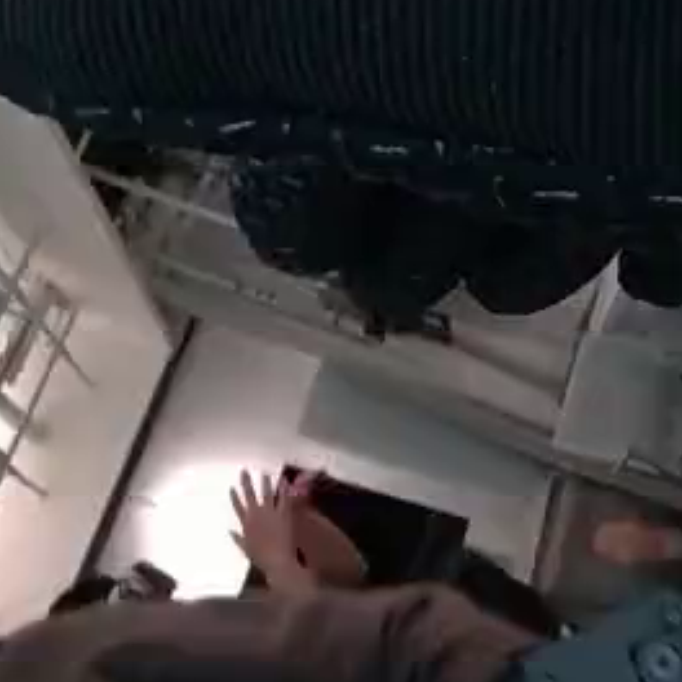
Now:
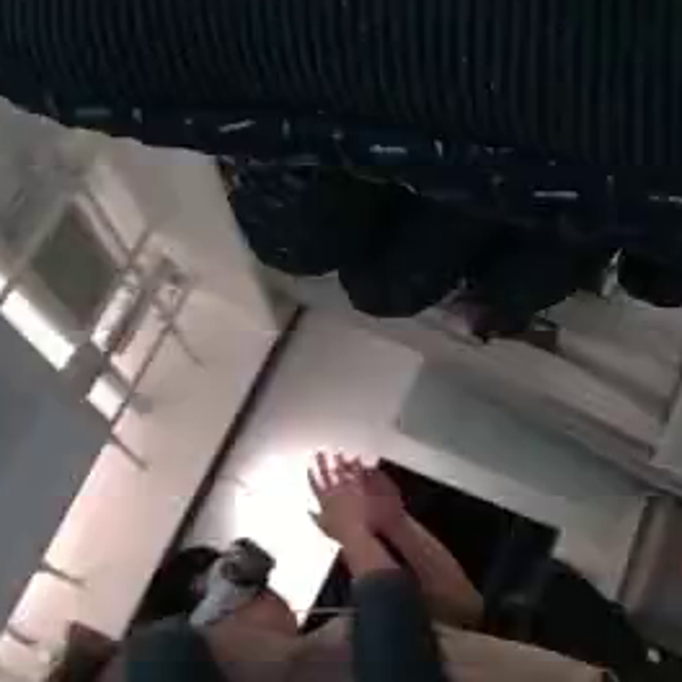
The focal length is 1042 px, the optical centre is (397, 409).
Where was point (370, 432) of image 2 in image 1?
[275, 441]
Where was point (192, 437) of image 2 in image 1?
[93, 461]
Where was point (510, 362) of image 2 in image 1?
[406, 358]
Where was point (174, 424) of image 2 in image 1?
[73, 450]
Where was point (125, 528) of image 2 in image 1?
[31, 560]
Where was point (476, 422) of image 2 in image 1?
[378, 420]
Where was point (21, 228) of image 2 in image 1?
out of view
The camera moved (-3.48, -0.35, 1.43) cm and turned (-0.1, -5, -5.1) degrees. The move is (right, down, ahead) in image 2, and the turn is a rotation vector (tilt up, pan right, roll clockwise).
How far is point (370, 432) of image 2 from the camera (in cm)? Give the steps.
In image 1: (275, 441)
Lens distortion: small
With the camera's turn undone = (275, 441) rotated by (0.1, 5, 5.1) degrees = (364, 432)
Parallax in x = 364 − 370 = -6 px, too small to triangulate
Estimated depth ≈ 464.5 cm
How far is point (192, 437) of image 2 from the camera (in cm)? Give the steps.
In image 1: (93, 461)
Lens distortion: small
With the camera's turn undone = (93, 461) rotated by (0.1, 5, 5.1) degrees = (186, 435)
Parallax in x = 186 − 192 = -6 px, too small to triangulate
Estimated depth ≈ 470.7 cm
